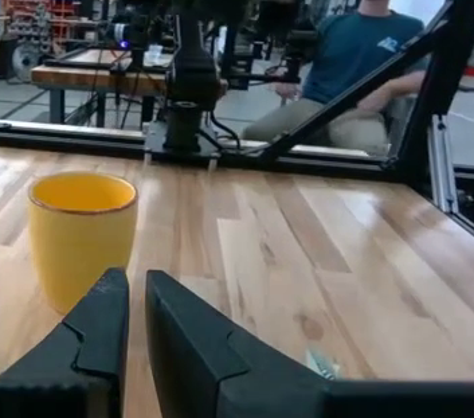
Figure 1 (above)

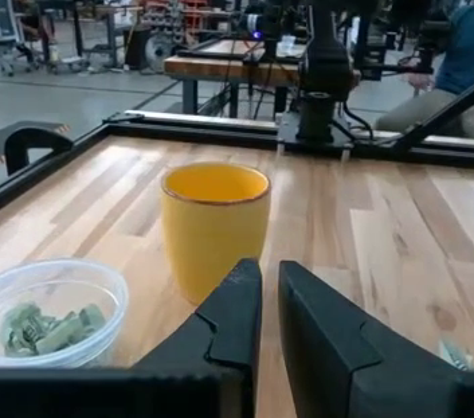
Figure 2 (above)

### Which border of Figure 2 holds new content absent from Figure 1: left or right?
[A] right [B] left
B

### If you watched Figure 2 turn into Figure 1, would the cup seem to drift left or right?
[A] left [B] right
A

